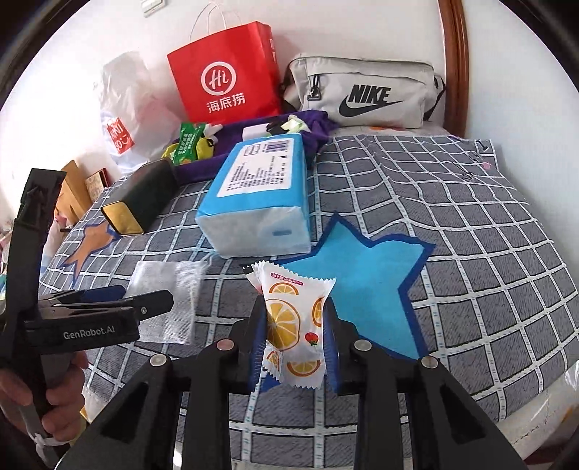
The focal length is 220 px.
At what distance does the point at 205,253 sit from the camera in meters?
0.217

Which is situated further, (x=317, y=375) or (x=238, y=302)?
(x=238, y=302)

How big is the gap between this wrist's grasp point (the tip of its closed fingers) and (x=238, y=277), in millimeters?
74

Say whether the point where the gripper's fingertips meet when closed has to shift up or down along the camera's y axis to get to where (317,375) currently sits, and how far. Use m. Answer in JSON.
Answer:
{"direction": "down", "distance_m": 0.031}

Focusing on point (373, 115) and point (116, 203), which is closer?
point (116, 203)

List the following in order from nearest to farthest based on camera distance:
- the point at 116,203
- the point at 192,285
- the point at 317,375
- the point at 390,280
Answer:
the point at 317,375
the point at 390,280
the point at 192,285
the point at 116,203

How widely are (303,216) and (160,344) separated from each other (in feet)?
0.531

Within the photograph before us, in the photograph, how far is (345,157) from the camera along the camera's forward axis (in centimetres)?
31.2

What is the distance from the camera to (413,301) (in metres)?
0.142

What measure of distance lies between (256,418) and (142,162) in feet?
1.988

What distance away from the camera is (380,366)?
6.2 centimetres

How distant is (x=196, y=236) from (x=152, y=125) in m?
0.394

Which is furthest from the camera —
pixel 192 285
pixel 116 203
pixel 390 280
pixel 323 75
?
pixel 323 75

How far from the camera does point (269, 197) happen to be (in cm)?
16.7

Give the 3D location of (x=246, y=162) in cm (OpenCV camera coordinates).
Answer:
(-4.9, -8.7, 21.6)

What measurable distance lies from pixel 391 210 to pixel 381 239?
0.042 meters

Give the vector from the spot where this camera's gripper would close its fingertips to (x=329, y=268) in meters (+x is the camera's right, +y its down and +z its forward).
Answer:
(0.027, -0.018, 0.048)

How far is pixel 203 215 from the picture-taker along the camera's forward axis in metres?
0.169

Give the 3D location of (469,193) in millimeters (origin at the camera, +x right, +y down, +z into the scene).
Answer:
(226, -69, 217)

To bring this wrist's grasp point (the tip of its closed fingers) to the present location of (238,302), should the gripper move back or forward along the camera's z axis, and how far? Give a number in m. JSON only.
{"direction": "forward", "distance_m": 0.040}

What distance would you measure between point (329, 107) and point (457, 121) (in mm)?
409

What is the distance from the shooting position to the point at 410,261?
0.529 feet

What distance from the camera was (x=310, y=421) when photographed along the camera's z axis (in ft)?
0.332

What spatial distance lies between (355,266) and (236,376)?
13.2 centimetres

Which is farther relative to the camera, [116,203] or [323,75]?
[323,75]

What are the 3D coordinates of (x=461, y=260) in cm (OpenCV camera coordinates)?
(14.9, 1.2, 15.7)

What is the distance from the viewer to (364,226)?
0.685 feet
